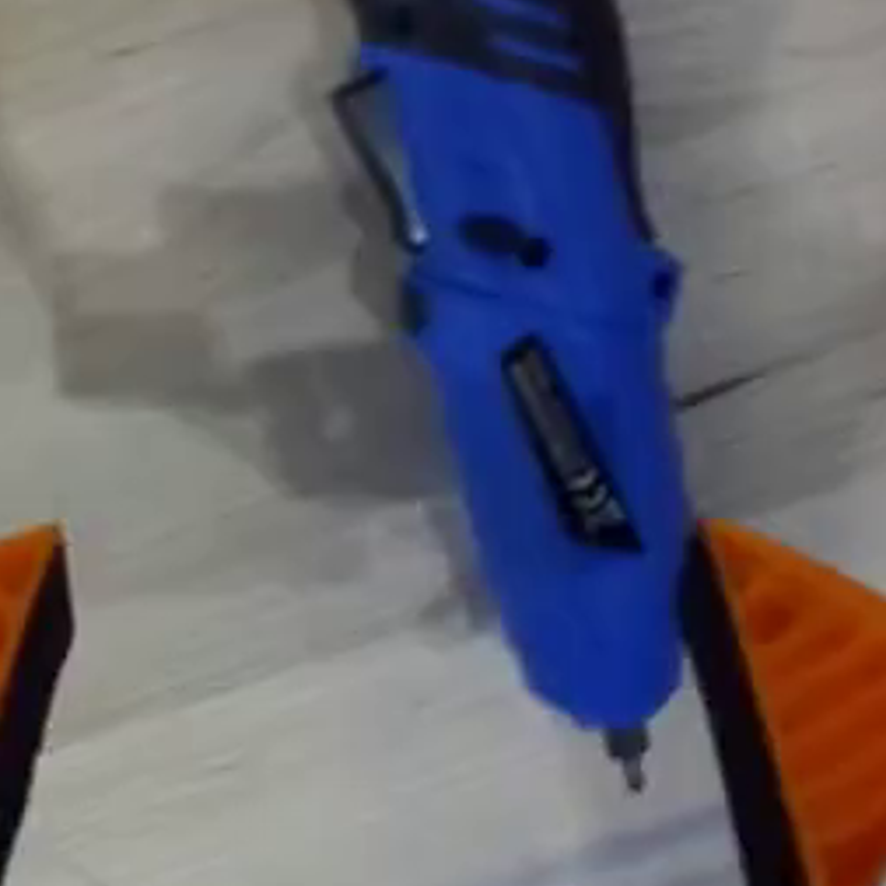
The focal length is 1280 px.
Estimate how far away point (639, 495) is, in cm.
25.9
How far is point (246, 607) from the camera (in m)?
0.31
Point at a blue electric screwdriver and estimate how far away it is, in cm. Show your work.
Location: (485, 110)
Edge pixels: (427, 360), (672, 302)
Size in pixels = sqrt((672 - 427)^2 + (360 - 302)^2) = 252 px
Physical size: about 5.0 cm
Distance = focal length * physical size / size in pixels = 1280 * 5.0 / 252 = 25.4 cm
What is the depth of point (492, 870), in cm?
34.6
